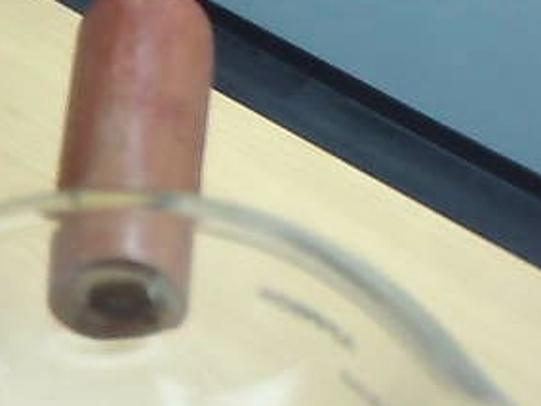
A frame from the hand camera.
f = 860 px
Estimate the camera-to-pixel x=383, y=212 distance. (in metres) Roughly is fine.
0.6
